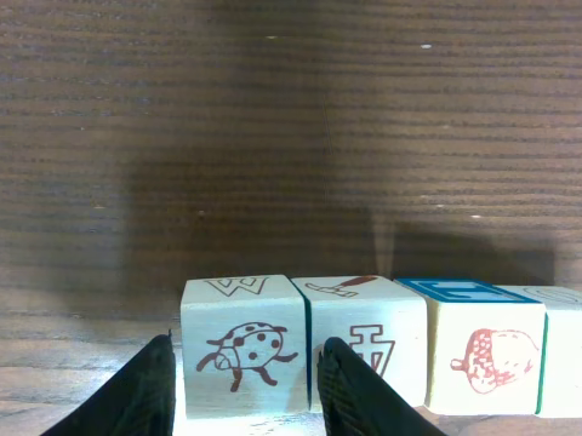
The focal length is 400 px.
- remaining gripper advance to the bird block at [367, 313] (cm): 0.6
- the cream block at [240, 310] from fingertips, gripper axes (cm; use signs: + is right and down and forward): -0.1, -1.3, 0.2
- TCP correction for the bird block at [367, 313] (cm; use signs: + is right and down): 3.0, -0.9
